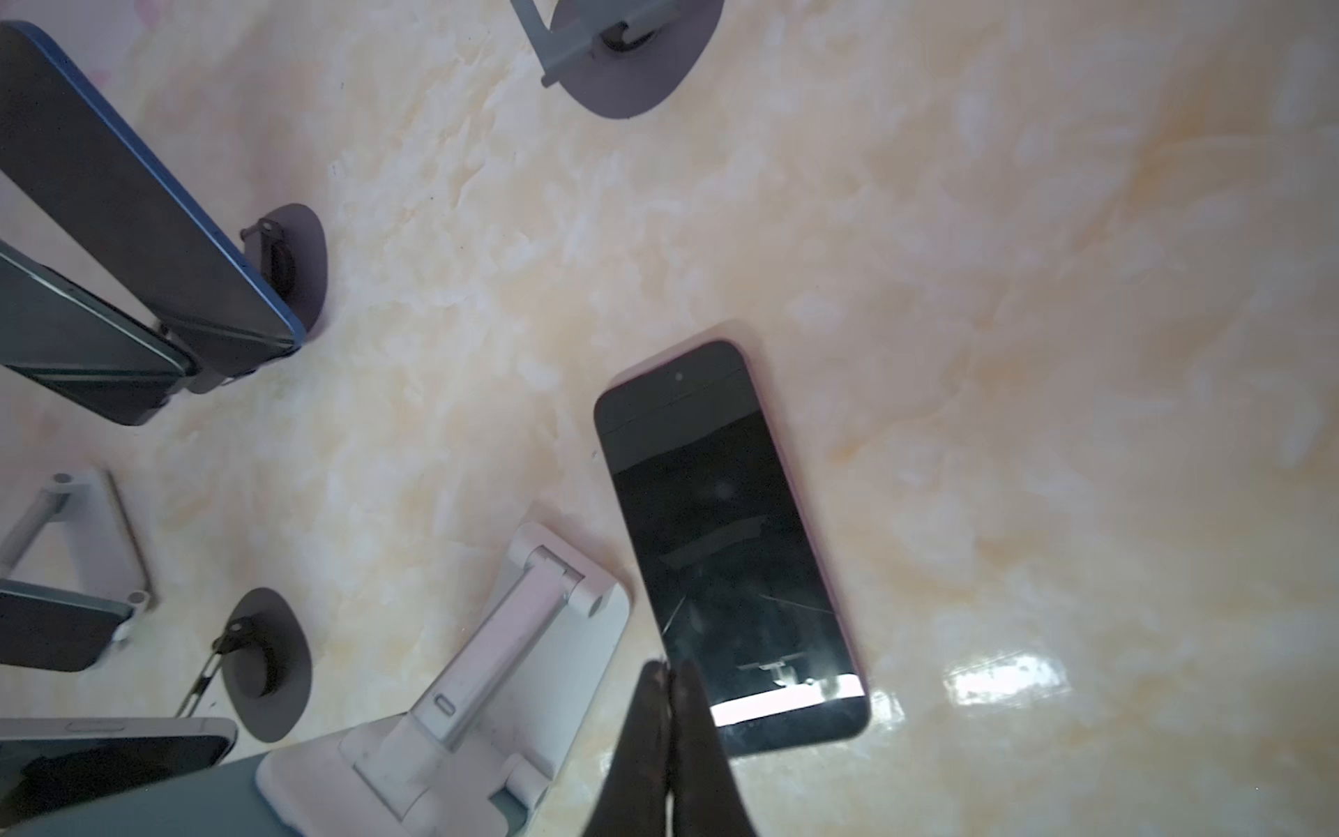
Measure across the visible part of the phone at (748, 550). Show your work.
True size ≈ 6.8 cm
Edge pixels: (646, 588), (805, 530)
Size in the image = √((805 − 646)² + (588 − 530)²) = 169 px
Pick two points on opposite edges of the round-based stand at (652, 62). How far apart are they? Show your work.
True size ≈ 6.7 cm
Edge pixels: (574, 98), (712, 35)
Size in the image = √((712 − 574)² + (98 − 35)²) = 152 px
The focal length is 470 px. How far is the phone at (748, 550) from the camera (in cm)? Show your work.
Depth = focal length × true size ÷ size in the image = 470 × 6.8 ÷ 169 = 18.9 cm
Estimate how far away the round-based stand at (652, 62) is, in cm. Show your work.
Depth = focal length × true size ÷ size in the image = 470 × 6.7 ÷ 152 = 20.7 cm
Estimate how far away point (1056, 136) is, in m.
0.157
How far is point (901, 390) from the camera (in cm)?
17.1
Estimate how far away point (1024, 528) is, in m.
0.157
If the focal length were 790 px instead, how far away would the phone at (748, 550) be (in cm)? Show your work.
Depth = focal length × true size ÷ size in the image = 790 × 6.8 ÷ 169 = 31.8 cm
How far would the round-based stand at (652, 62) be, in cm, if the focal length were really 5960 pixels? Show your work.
Depth = focal length × true size ÷ size in the image = 5960 × 6.7 ÷ 152 = 262.7 cm
